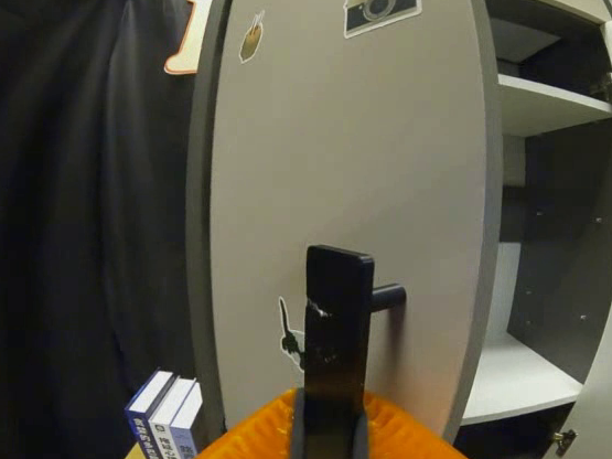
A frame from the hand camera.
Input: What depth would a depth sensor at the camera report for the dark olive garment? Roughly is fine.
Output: can't see any dark olive garment
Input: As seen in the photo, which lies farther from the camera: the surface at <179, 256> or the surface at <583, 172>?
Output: the surface at <179, 256>
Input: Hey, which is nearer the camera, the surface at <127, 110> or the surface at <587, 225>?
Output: the surface at <587, 225>
